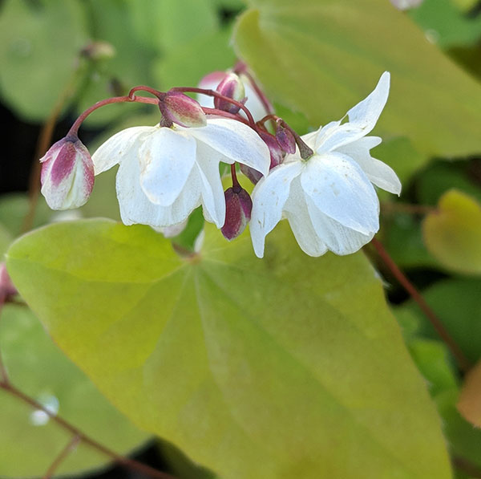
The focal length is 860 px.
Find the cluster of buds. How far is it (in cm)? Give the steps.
Position in the image: (245, 143)
Edges: (48, 152), (397, 179)
Size in pixels = √((397 − 48)² + (179 − 152)²) = 350 px
Physical size ≈ 3.2 cm
Distance from the camera = focal length × physical size ÷ size in pixels = 860 × 3.2 ÷ 350 = 7.9 cm
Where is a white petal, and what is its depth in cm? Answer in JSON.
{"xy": [270, 201], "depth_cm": 7.6}
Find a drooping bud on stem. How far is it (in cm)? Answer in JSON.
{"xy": [66, 174], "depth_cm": 7.9}
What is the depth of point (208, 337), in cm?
9.4
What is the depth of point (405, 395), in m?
0.091
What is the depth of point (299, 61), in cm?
11.3
